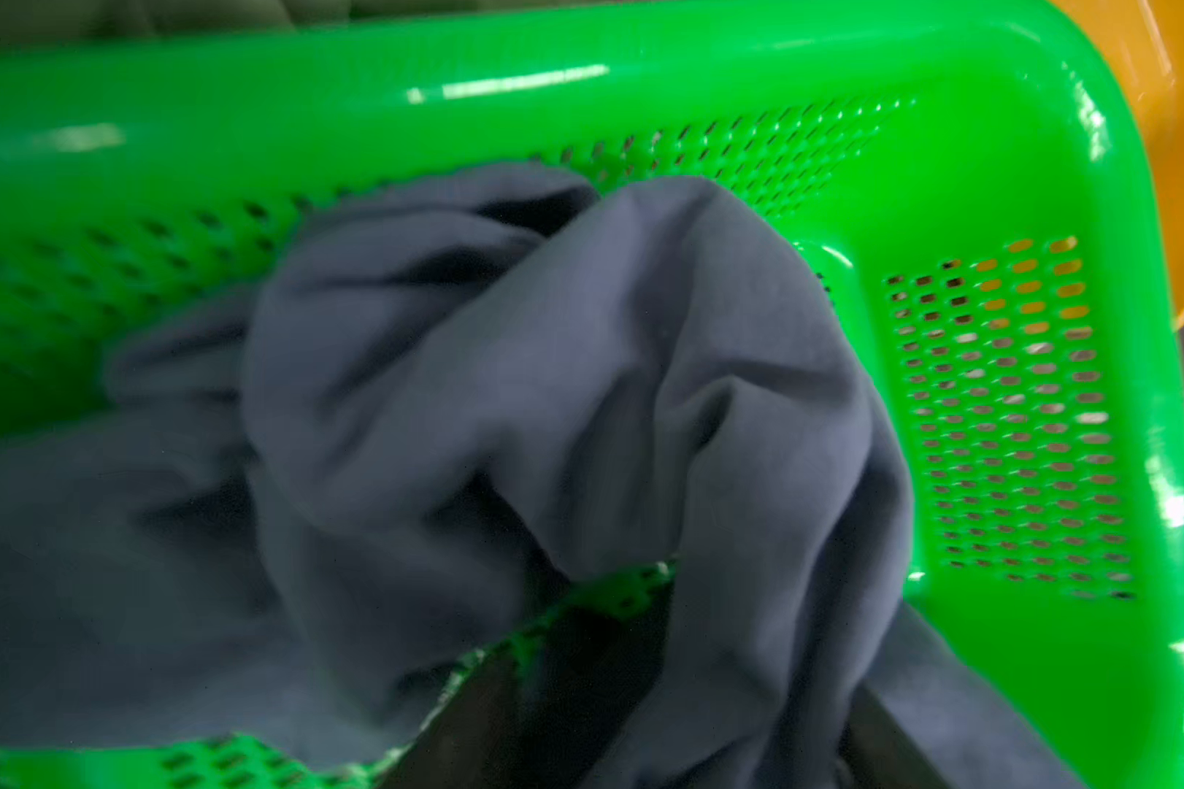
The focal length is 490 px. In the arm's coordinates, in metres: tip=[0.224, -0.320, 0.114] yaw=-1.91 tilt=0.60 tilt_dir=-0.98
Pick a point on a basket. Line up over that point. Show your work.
Basket: at (914, 118)
Going straight down, the gripper lands at: (660, 678)
Error right in the image ≈ 0.096 m
Error up in the image ≈ 0.134 m
Image right, in the arm's axes = (cos(yaw), sin(yaw)) = (cos(-1.91), sin(-1.91)) = (-0.333, -0.943)
Image up, in the arm's axes = (-sin(yaw), cos(yaw)) = (0.943, -0.333)
Move = error right · image right + error up · image up = 0.096 · (-0.333, -0.943) + 0.134 · (0.943, -0.333) = (0.094, -0.135) m
Target = tip + move = (0.224, -0.320) + (0.094, -0.135) = (0.318, -0.455) m
Distance to move = √(0.094² + (-0.135)²) = 0.165 m
Lined up before moving (within 0.02 m)? 0.165 ≥ 0.02, so no
